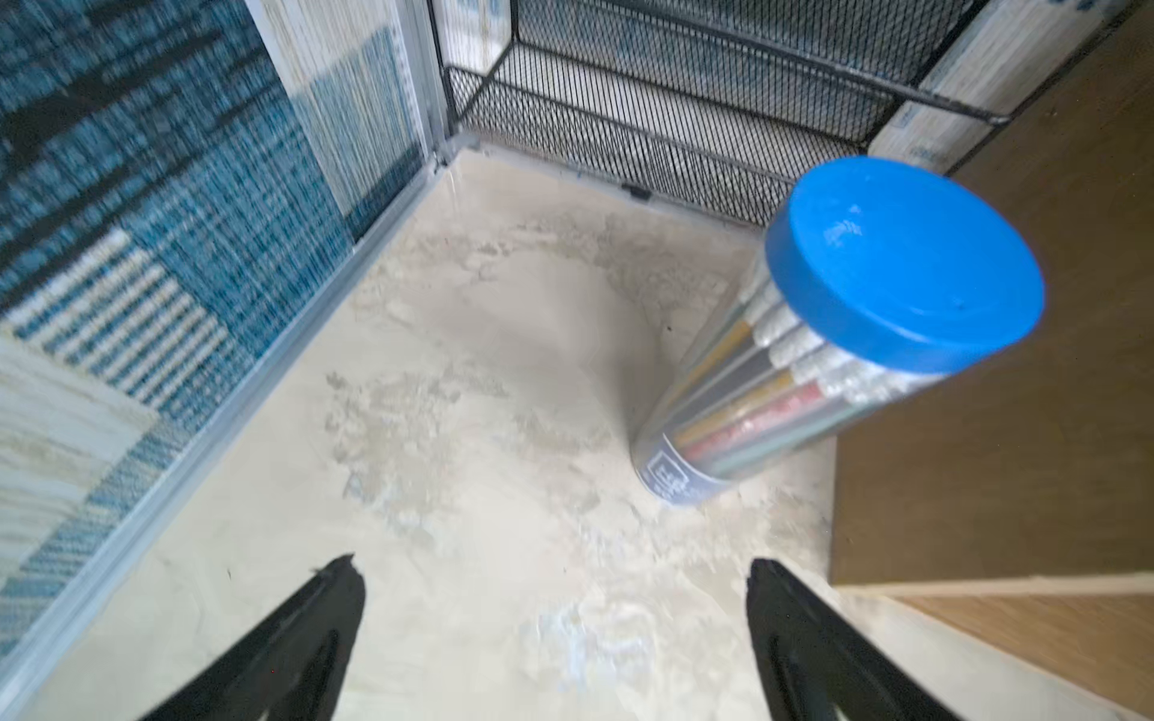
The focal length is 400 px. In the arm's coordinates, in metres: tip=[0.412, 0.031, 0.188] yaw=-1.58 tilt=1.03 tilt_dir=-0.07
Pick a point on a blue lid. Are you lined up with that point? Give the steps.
Blue lid: pixel (899, 264)
Going straight down, the gripper lands at: (533, 605)
Offset right in the picture: about 0.092 m
Offset up in the picture: about 0.070 m
Picture right, in the arm's axes = (cos(yaw), sin(yaw)) = (cos(-1.58), sin(-1.58)) = (-0.009, -1.000)
Picture up, in the arm's axes = (-sin(yaw), cos(yaw)) = (1.000, -0.009)
Move = offset right * picture right + offset up * picture up = 0.092 * (-0.009, -1.000) + 0.070 * (1.000, -0.009) = (0.069, -0.093) m
Target = tip + move = (0.412, 0.031) + (0.069, -0.093) = (0.481, -0.062) m
Length of the move = sqrt(0.069^2 + (-0.093)^2) = 0.116 m
Lined up (within 0.02 m)? 0.116 >= 0.02, so no
